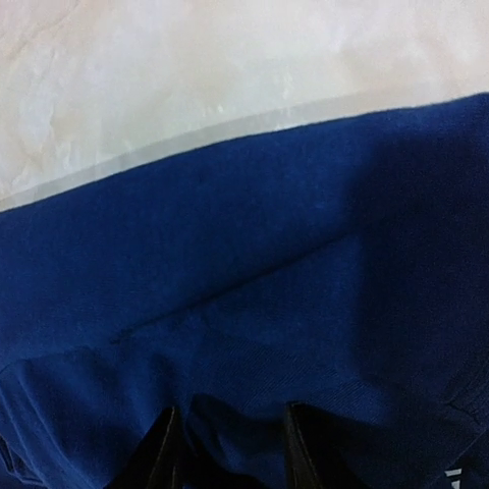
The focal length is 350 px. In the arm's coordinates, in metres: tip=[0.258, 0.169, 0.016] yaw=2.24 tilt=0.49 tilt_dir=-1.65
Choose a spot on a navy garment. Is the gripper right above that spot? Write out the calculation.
Navy garment: pixel (352, 267)
Spot straight below the gripper: (240, 410)
Gap right in the image ~ 0.031 m
Gap up in the image ~ 0.046 m
Image right, in the arm's axes = (cos(yaw), sin(yaw)) = (cos(2.24), sin(2.24)) = (-0.620, 0.784)
Image up, in the arm's axes = (-sin(yaw), cos(yaw)) = (-0.784, -0.620)
Move = gap right * image right + gap up * image up = 0.031 * (-0.620, 0.784) + 0.046 * (-0.784, -0.620) = (-0.055, -0.004) m
New position = tip + move = (0.258, 0.169) + (-0.055, -0.004) = (0.203, 0.165) m
Distance to move = sqrt((-0.055)**2 + (-0.004)**2) = 0.055 m
Lined up (within 0.02 m)? 0.055 >= 0.02, so no
